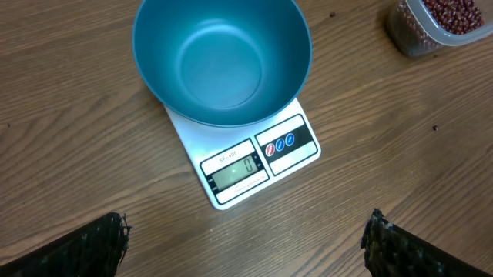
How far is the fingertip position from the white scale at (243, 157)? 20.3 cm
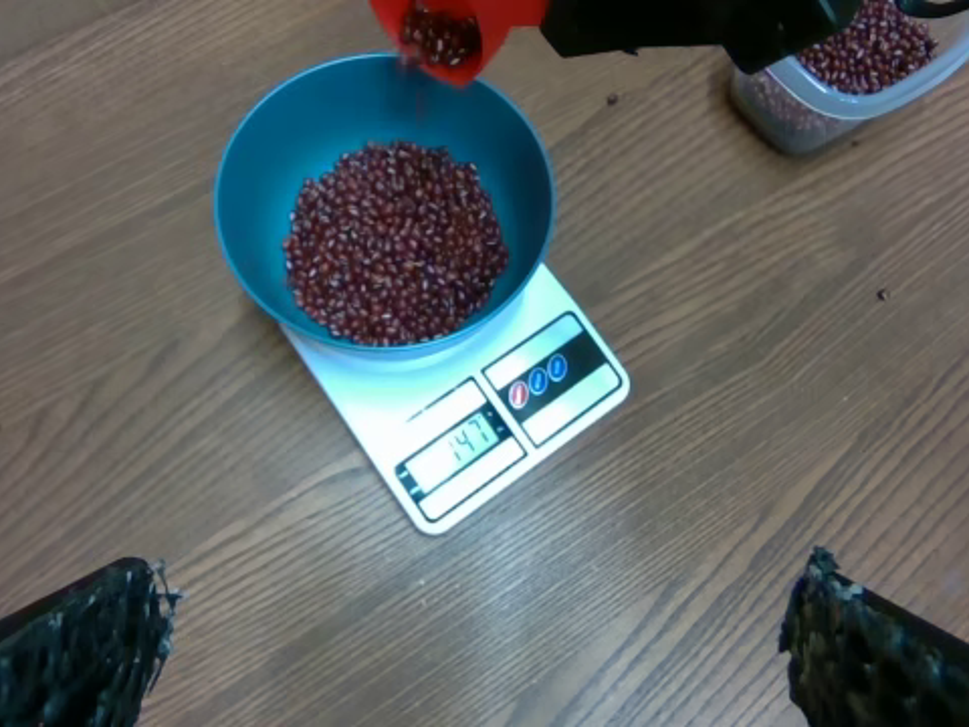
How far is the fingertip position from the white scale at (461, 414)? 28.0 cm
